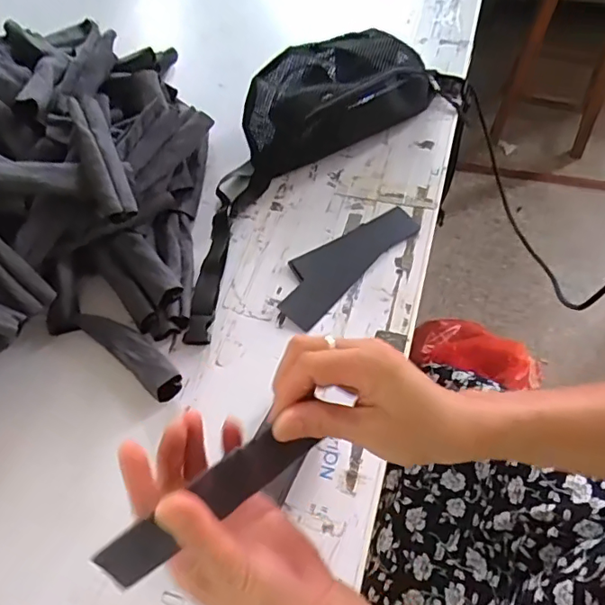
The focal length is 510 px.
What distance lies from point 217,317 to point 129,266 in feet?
0.361

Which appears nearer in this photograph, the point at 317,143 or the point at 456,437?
the point at 456,437

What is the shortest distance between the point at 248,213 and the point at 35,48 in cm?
38.7

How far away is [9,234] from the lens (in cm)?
50.4

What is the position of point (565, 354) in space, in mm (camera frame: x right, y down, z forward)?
(691, 136, 1351)

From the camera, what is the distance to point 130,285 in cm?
55.9

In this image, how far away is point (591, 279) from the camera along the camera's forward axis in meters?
1.435

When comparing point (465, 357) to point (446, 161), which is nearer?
point (446, 161)

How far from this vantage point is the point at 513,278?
1.534m

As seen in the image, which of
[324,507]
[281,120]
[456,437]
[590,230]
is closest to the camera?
[456,437]

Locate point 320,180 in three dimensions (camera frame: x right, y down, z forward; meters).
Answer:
(0.022, -0.155, 0.654)

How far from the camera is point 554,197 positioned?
155.7cm

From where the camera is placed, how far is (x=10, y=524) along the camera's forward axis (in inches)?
18.78

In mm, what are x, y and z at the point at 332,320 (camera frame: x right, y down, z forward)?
(32, 20, 553)

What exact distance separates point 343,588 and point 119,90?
24.40 inches

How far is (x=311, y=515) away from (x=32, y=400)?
314mm

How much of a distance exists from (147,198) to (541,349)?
114.6cm

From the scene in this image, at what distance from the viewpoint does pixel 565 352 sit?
4.454 ft

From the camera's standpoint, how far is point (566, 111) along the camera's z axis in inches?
62.62

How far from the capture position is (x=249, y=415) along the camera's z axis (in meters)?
0.503

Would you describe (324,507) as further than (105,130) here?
No

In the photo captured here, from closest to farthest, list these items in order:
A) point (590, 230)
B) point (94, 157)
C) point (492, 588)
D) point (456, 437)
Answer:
point (456, 437)
point (94, 157)
point (492, 588)
point (590, 230)

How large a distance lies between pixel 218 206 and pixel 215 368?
0.216 metres
